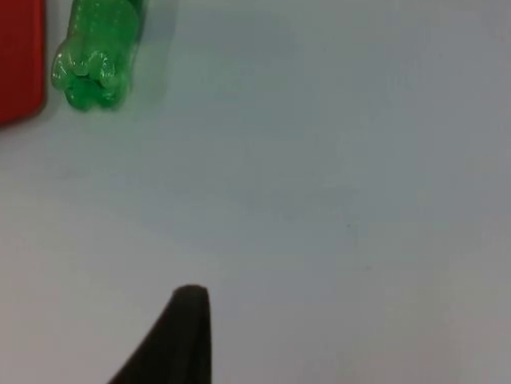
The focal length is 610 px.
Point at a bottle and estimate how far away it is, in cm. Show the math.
Position in the image: (93, 59)
Edges: (72, 5), (140, 27)
Size in the image = √((140 - 72)² + (27 - 5)²) = 71 px
Actual size ≈ 6.1 cm
Distance = focal length × actual size / size in the image = 610 × 6.1 / 71 = 52.4 cm
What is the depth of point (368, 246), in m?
0.437
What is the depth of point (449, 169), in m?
0.480
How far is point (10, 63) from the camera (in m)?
0.563
